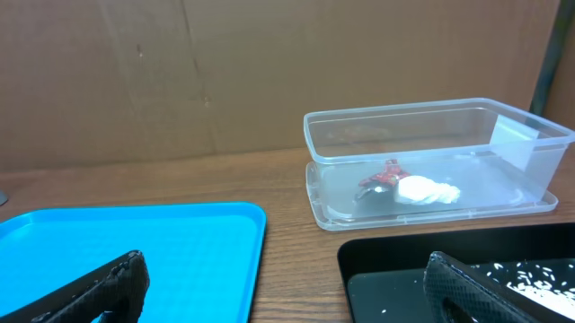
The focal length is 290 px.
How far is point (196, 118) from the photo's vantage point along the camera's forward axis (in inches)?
23.81

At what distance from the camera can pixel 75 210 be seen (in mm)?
458

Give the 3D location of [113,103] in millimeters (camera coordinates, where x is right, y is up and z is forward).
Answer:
(-349, 116, 590)

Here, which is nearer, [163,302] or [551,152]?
[163,302]

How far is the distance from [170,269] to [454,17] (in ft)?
1.998

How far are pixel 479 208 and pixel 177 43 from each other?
556mm

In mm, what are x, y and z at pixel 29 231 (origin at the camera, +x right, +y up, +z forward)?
(-395, -111, 445)

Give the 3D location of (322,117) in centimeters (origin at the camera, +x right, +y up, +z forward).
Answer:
(6.4, 7.3, 49.3)

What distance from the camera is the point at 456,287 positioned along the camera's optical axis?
7.8 cm

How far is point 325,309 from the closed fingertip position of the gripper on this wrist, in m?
0.223

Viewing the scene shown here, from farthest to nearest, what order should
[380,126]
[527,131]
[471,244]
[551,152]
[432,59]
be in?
[432,59]
[380,126]
[527,131]
[551,152]
[471,244]

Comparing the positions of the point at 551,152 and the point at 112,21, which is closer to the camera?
the point at 551,152

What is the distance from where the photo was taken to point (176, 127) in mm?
613

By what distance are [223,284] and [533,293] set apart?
30.5cm

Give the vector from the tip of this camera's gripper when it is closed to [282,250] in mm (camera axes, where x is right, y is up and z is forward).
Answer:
(-3, -78, 268)

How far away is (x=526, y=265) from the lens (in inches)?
11.91

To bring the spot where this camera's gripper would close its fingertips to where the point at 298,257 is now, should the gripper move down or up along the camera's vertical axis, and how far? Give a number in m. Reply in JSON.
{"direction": "down", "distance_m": 0.081}

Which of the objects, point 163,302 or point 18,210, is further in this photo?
point 18,210

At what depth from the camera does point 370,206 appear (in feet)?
1.252

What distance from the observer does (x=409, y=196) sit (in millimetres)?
383

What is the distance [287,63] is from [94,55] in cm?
36.3

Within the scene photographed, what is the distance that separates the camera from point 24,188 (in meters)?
0.591

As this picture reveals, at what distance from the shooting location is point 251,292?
0.287 metres

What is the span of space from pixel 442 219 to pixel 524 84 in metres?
0.399

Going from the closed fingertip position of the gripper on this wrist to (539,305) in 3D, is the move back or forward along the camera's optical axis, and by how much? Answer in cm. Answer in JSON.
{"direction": "back", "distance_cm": 3.3}

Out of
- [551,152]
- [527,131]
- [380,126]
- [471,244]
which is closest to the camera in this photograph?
[471,244]

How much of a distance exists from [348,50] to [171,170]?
422 millimetres
